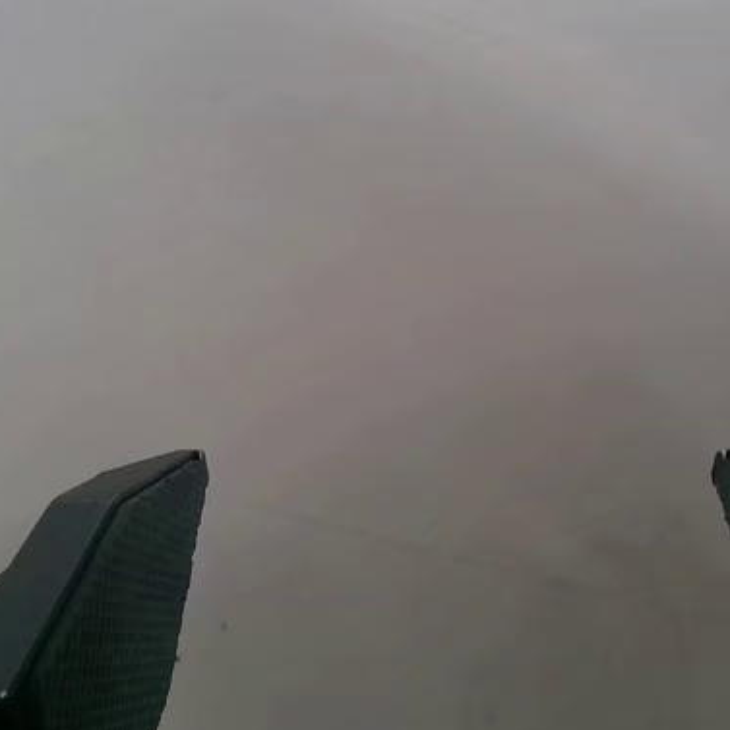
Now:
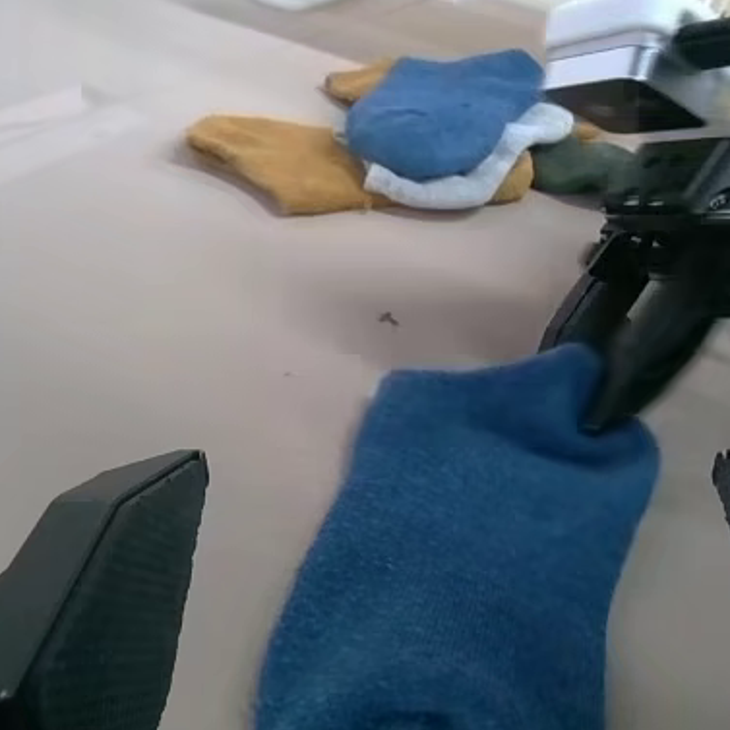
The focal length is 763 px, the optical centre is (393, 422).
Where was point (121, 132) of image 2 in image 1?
out of view
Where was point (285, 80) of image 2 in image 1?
out of view
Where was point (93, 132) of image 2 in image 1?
out of view
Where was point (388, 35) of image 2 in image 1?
out of view
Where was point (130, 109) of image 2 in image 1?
out of view
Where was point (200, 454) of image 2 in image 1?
on the gripper
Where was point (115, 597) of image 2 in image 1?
on the gripper
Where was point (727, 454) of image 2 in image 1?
on the gripper
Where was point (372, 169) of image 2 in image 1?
out of view
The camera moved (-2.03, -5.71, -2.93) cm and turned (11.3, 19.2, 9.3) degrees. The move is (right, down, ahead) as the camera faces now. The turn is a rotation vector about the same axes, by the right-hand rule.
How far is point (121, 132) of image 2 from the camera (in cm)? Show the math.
In image 1: out of view, so can't triangulate
Depth ≈ 36.4 cm
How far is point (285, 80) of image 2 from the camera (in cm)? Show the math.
In image 1: out of view, so can't triangulate
Depth ≈ 45.1 cm
